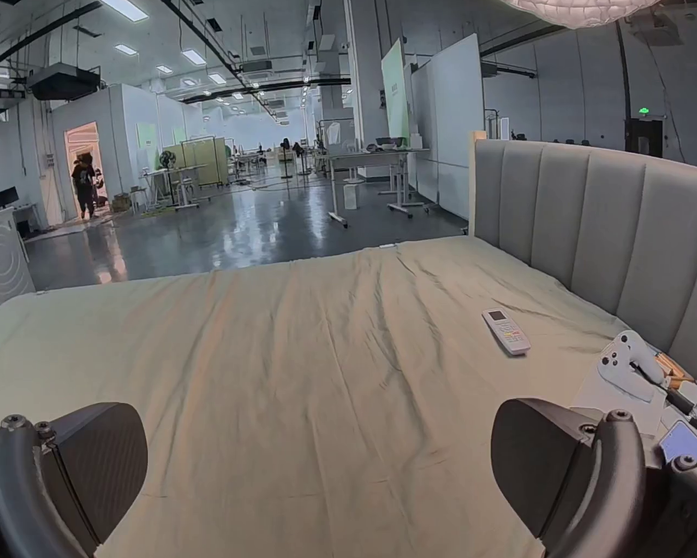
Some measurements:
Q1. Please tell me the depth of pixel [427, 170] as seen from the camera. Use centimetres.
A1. Around 371.2 cm

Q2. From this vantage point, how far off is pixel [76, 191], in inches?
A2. Around 200.1 in

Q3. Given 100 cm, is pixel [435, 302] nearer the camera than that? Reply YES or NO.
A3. YES

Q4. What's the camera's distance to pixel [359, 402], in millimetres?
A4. Around 449 mm

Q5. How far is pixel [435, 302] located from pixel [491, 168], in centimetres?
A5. Around 52.2 cm

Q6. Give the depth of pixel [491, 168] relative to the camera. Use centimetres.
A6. Around 90.1 cm

